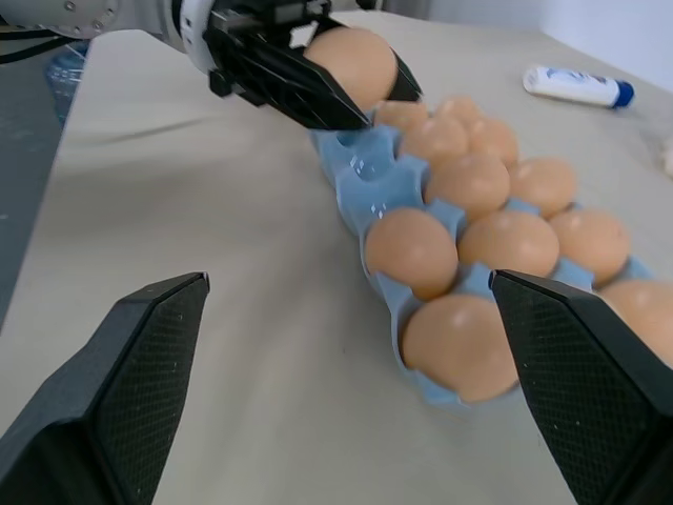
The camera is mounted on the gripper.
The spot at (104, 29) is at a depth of 24 cm.
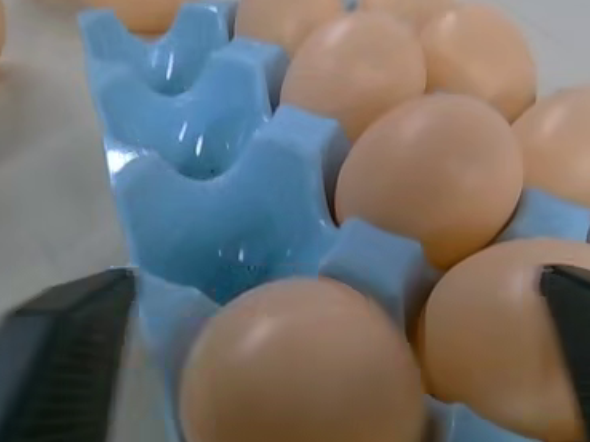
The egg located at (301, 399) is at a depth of 10 cm.
